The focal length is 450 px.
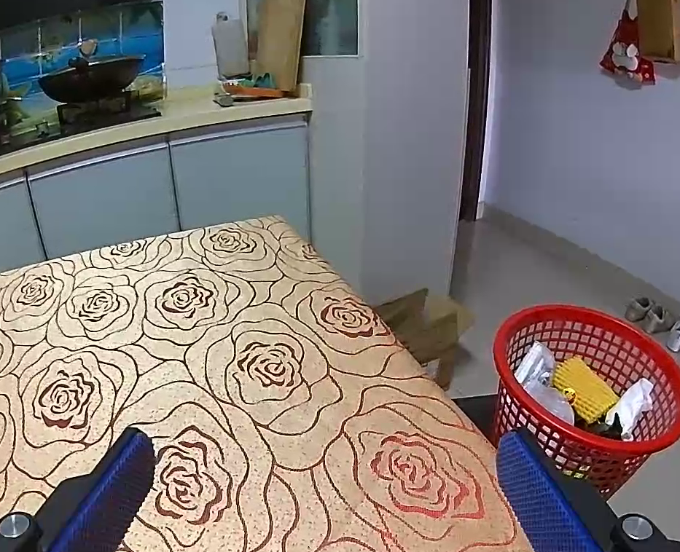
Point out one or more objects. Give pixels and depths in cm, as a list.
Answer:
- rose-patterned tablecloth (178,383): 32.7 cm
- kitchen counter (105,143): 92.3 cm
- wok (90,73): 93.2 cm

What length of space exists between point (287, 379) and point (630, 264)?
6.649 feet

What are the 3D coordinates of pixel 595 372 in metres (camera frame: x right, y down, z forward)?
(0.290, 0.103, 0.440)

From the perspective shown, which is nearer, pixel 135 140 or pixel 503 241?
pixel 135 140

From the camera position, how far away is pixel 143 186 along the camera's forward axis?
3.330ft

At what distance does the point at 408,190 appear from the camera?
1.100 m

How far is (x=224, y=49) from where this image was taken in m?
1.416

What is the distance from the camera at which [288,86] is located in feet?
3.750

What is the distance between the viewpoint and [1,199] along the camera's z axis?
32.48 inches

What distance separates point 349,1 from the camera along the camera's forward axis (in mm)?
884

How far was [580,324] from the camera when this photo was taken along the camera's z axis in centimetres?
43.8

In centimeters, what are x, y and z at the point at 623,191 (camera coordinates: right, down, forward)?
(129.4, -40.9, 173.8)

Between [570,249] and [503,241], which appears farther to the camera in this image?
[503,241]

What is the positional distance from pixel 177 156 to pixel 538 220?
6.201 feet

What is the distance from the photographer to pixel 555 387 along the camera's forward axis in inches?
17.02

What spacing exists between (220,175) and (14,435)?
0.930 m

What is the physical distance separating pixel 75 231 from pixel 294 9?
2.629ft
